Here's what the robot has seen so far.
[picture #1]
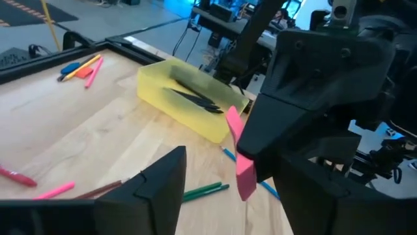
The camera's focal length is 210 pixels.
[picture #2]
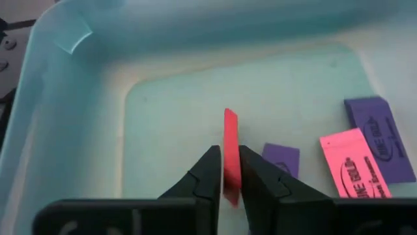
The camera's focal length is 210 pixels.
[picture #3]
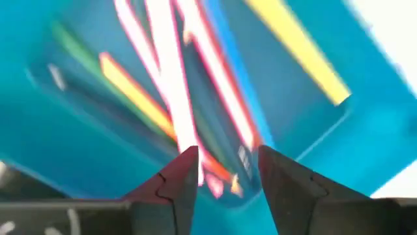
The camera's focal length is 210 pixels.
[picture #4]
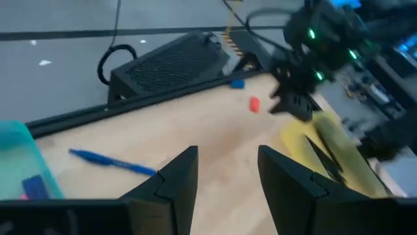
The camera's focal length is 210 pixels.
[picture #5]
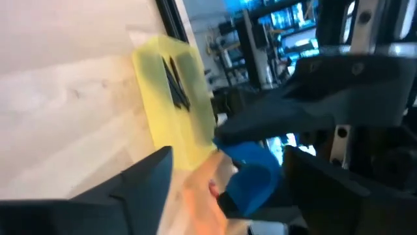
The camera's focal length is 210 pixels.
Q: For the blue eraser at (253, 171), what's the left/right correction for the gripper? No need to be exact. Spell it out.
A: right: one centimetre
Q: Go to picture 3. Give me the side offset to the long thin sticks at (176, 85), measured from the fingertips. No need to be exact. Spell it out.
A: left: four centimetres
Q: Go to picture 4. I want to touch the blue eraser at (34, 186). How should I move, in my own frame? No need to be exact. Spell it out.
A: left: twenty-four centimetres; down: twelve centimetres; forward: thirteen centimetres
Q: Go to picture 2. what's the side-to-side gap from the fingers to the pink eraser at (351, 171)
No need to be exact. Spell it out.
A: right: six centimetres
